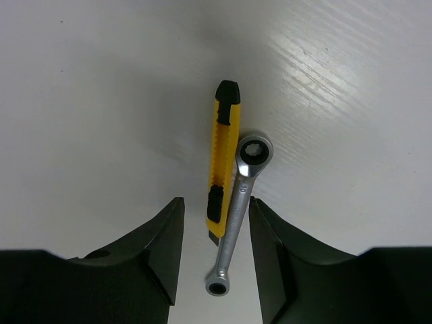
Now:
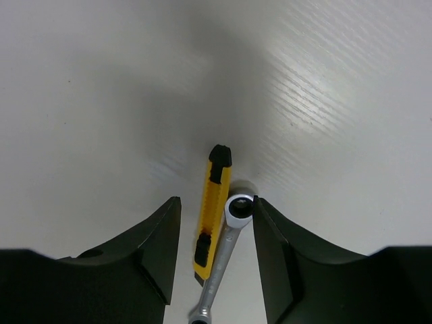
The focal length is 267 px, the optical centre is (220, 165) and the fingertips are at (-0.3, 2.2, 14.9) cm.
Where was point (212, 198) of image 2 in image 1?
[222, 142]
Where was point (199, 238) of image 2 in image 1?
[210, 191]
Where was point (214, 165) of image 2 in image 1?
[221, 104]
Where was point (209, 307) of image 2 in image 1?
[226, 268]
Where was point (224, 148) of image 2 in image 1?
[231, 84]
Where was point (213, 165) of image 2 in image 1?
[220, 104]
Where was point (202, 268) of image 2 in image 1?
[216, 224]
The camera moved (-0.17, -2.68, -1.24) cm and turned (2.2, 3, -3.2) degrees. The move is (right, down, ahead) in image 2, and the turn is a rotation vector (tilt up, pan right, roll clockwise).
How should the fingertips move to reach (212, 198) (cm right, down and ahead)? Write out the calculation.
In image 1: (222, 142)
Lens distortion: small
Without the rotation = (222, 142) rotated by (-2.2, -3, 3.2) degrees = (209, 152)
Shift in y = 152 - 198 = -46 px
Pixels from centre = 152 - 165 = -13 px
Depth = (focal length * move down - pixels from centre * move ahead) / shift = (267 * (-2.68) - (-13) * (-1.24)) / (-46) = (-715.56 - 16.12) / (-46) = -731.68 / (-46) = 15.9 cm
Right of the camera = (x - centre x) * depth / focal length = (212 - 220) * 15.9 / 267 = -0.5 cm
Down from the camera = (y - centre y) * depth / focal length = (198 - 165) * 15.9 / 267 = 2.0 cm
From the fingertips = (right, down, depth) - fingertips = (-0.5, 2.0, 15.9) - (-0.3, 2.2, 14.9) = (-0.2, -0.2, 1.0) cm
Between the fingers? maybe
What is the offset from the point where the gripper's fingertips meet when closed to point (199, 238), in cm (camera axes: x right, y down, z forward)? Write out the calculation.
In image 1: (210, 191)
Lens distortion: small
Without the rotation = (210, 191) rotated by (-2.2, -3, 3.2) degrees = (194, 201)
Shift in y = 201 - 238 = -37 px
Pixels from centre = 201 - 165 = 36 px
Depth = (focal length * move down - pixels from centre * move ahead) / shift = (267 * (-2.68) - 36 * (-1.24)) / (-37) = (-715.56 - (-44.64)) / (-37) = -670.92 / (-37) = 18.1 cm
Right of the camera = (x - centre x) * depth / focal length = (199 - 220) * 18.1 / 267 = -1.4 cm
Down from the camera = (y - centre y) * depth / focal length = (238 - 165) * 18.1 / 267 = 4.9 cm
From the fingertips = (right, down, depth) - fingertips = (-1.4, 4.9, 18.1) - (-0.3, 2.2, 14.9) = (-1.1, 2.7, 3.2) cm
Between the fingers? no
